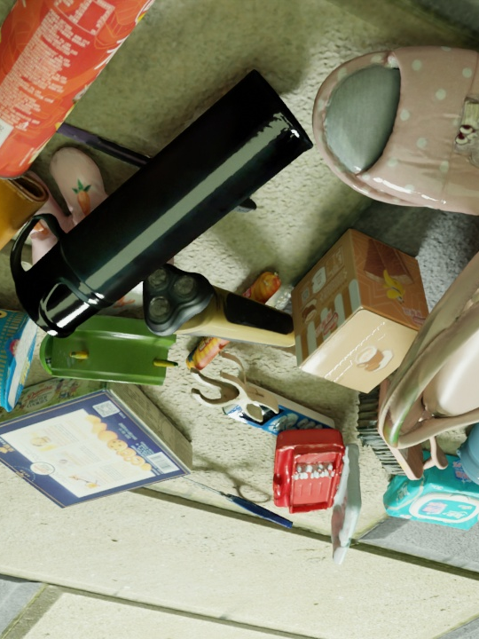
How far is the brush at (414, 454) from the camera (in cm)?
88.5
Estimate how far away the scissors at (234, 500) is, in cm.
99.9
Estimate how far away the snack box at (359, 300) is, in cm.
71.1
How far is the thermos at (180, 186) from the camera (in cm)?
60.2
